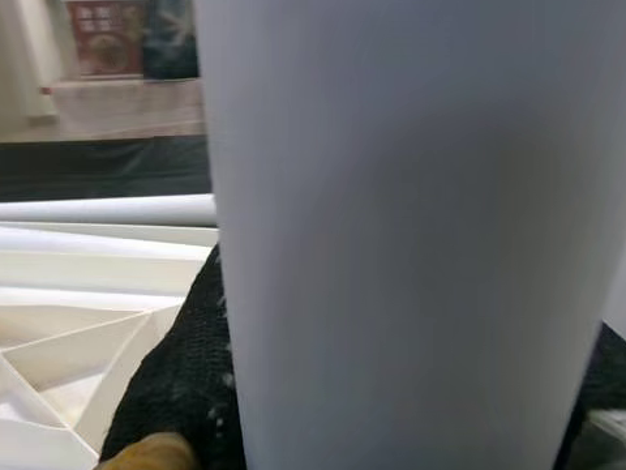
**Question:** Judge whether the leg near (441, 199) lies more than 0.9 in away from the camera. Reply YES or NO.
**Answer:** YES

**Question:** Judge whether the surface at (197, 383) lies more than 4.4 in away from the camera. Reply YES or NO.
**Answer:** NO

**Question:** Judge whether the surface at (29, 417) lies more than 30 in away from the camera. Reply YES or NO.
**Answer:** NO

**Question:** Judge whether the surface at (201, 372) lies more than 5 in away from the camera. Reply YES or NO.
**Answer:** NO

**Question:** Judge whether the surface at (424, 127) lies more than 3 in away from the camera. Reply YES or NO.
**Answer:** NO

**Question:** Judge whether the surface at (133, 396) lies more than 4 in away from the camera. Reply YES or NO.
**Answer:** NO

